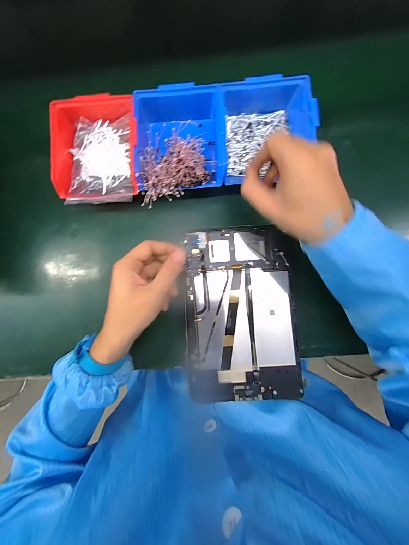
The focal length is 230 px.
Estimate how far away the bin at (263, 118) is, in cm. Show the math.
Edge pixels: (240, 81), (240, 184)
Physical span ~ 15.1 cm
Apparent span = 184 - 81 = 103 px
Depth = focal length * physical span / apparent span = 230 * 15.1 / 103 = 33.7 cm
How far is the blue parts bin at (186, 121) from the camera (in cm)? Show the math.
Edge pixels: (197, 85), (197, 188)
Physical span ~ 15.4 cm
Apparent span = 188 - 85 = 103 px
Depth = focal length * physical span / apparent span = 230 * 15.4 / 103 = 34.4 cm
